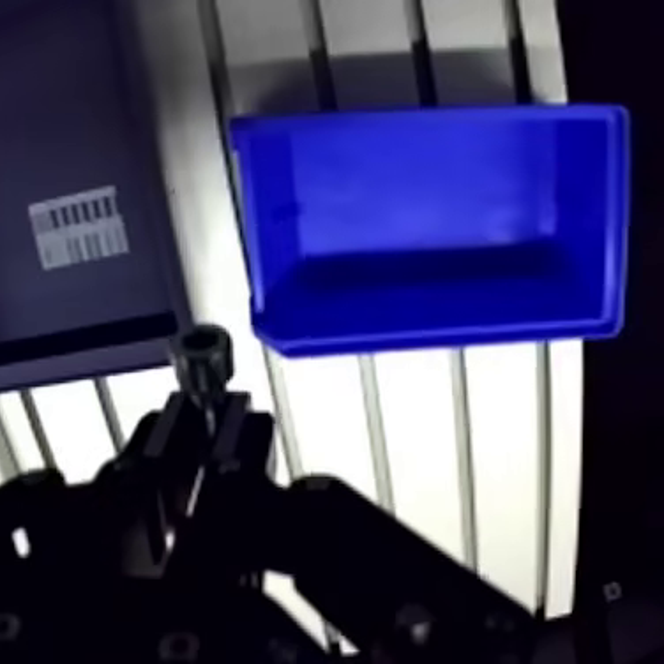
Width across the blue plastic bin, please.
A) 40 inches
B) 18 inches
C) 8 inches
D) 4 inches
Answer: D) 4 inches
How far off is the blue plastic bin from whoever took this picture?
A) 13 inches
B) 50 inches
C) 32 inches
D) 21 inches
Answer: A) 13 inches
